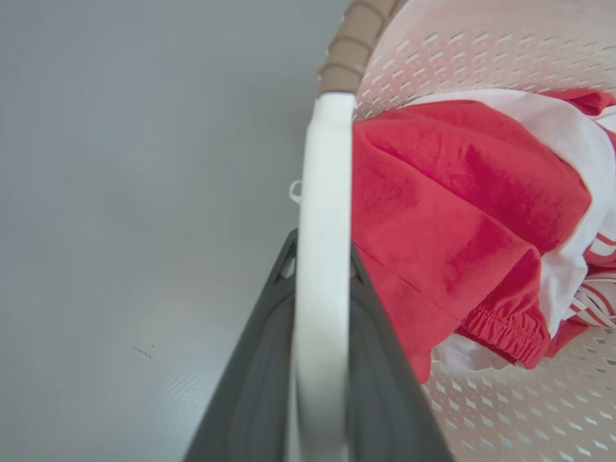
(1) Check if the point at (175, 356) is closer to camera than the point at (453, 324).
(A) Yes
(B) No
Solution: B
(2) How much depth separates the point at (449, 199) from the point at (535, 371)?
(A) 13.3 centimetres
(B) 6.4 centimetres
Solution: B
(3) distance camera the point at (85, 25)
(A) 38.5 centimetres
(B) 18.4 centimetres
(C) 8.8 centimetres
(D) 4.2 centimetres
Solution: B
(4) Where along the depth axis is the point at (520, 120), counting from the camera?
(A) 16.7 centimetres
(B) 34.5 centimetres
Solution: A
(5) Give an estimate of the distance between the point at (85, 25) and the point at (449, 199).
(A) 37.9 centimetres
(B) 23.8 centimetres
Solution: B
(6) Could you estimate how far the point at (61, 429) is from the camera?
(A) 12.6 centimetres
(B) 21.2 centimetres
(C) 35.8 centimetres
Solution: B
